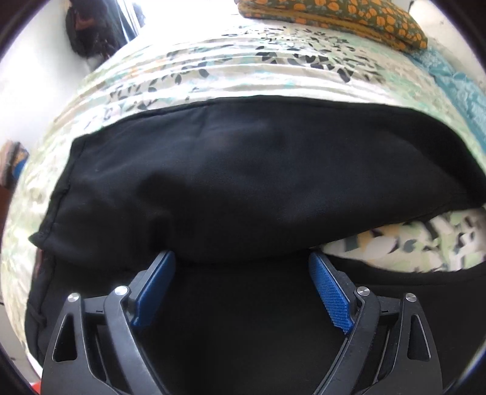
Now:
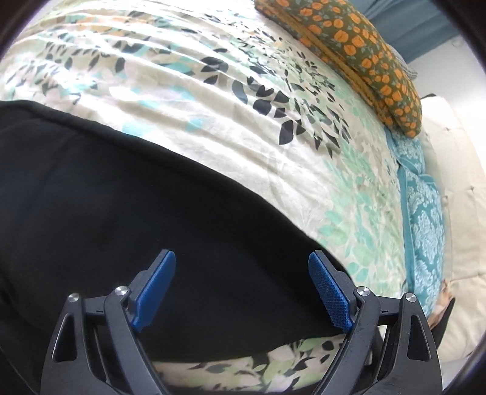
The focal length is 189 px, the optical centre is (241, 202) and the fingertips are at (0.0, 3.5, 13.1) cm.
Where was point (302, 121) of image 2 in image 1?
[347, 68]
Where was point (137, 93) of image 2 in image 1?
[234, 81]
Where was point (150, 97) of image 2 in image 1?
[246, 80]
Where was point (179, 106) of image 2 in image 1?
[270, 78]
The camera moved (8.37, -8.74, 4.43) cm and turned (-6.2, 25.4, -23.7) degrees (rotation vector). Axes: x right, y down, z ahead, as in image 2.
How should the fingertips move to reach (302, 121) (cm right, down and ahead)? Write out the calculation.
In image 1: (347, 68)
Lens distortion: too large to triangulate
Depth by eye ~ 29.3 cm
Right of the camera ~ 10.5 cm
Down from the camera ~ -13.8 cm
Offset = (right, down, depth) - fingertips = (10.5, -13.8, 29.3) - (0.0, 3.5, 13.1) = (10.5, -17.3, 16.2) cm
Is that point where the fingertips would close? no
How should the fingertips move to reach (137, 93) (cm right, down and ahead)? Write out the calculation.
In image 1: (234, 81)
Lens distortion: too large to triangulate
Depth by eye ~ 15.4 cm
Right of the camera ~ -11.1 cm
Down from the camera ~ -11.6 cm
Offset = (right, down, depth) - fingertips = (-11.1, -11.6, 15.4) - (0.0, 3.5, 13.1) = (-11.1, -15.1, 2.3) cm
Is that point where the fingertips would close? no
